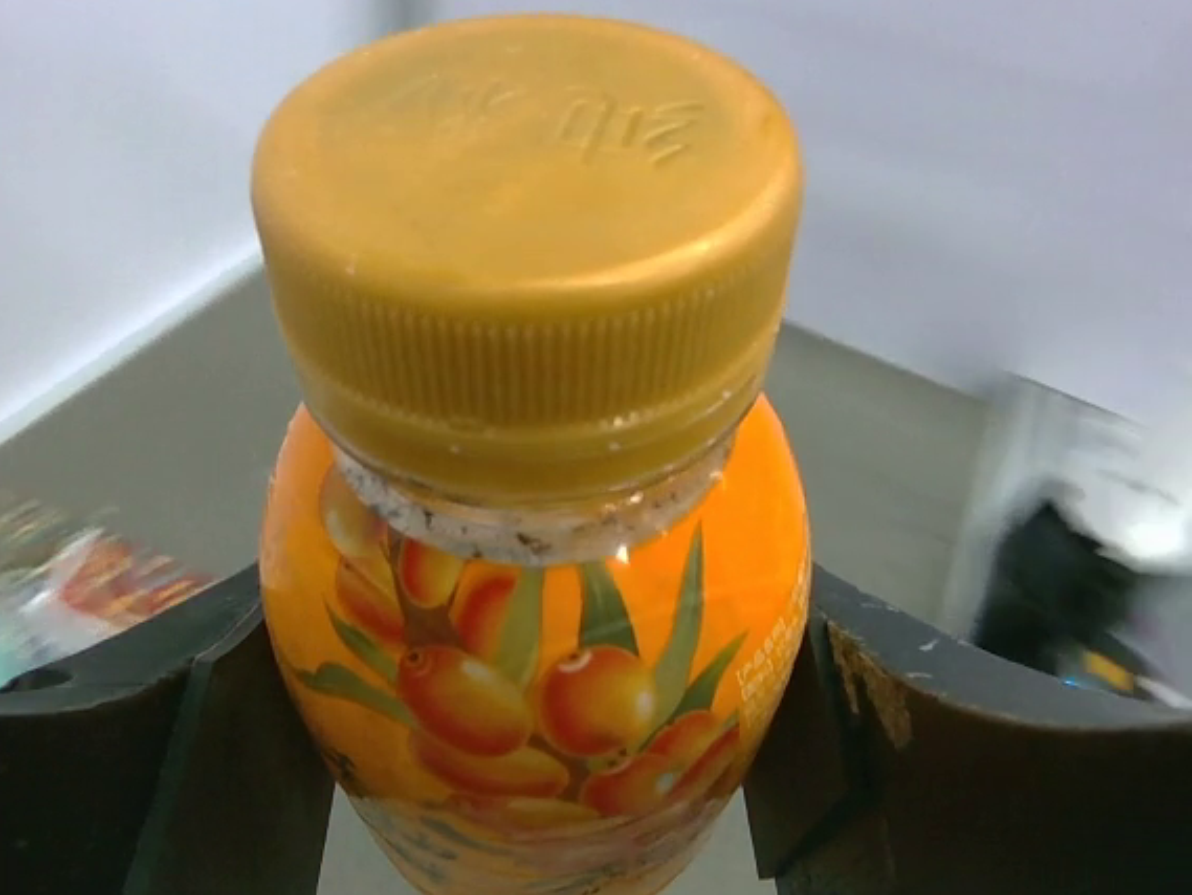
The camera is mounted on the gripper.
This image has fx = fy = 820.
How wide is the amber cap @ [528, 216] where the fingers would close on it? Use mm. Close to 37 mm.
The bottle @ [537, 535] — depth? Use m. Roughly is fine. Roughly 0.07 m.
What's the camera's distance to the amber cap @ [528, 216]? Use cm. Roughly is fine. Around 5 cm.
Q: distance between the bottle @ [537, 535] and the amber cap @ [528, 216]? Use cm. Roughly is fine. 3 cm
